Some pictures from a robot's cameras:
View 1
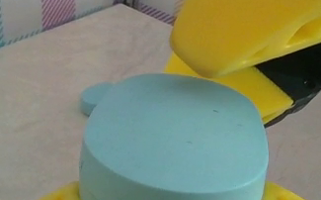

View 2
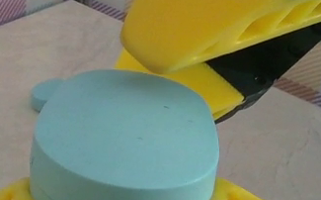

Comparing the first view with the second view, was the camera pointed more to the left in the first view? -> yes
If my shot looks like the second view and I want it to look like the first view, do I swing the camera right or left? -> left
